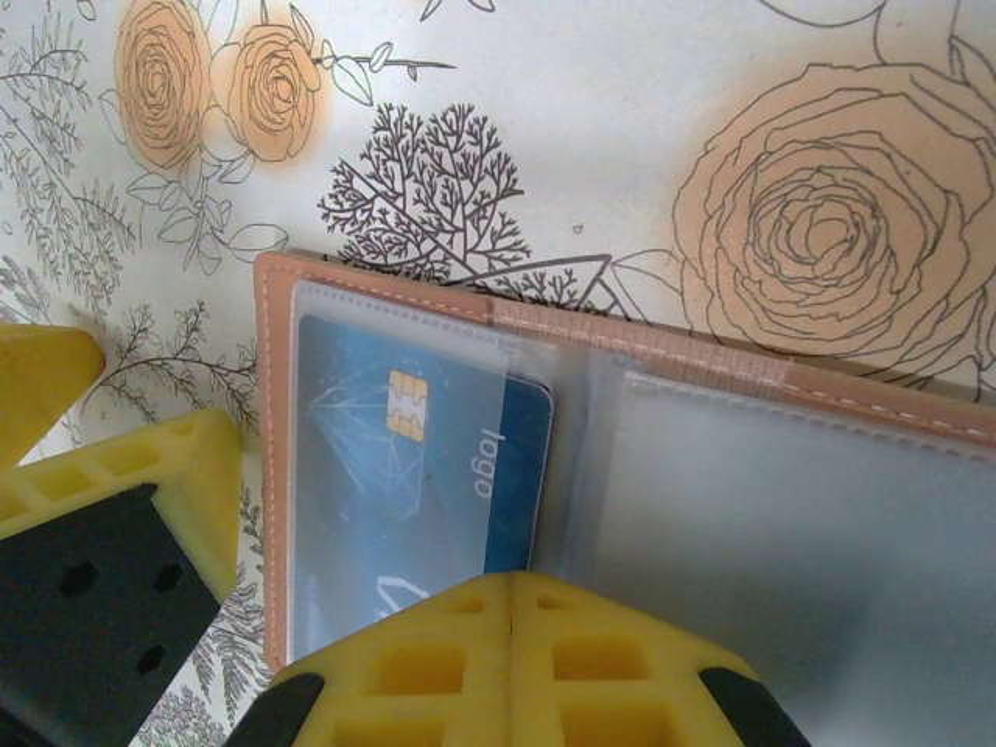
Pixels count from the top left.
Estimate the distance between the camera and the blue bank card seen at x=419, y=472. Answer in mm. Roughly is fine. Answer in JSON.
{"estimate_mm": 113}
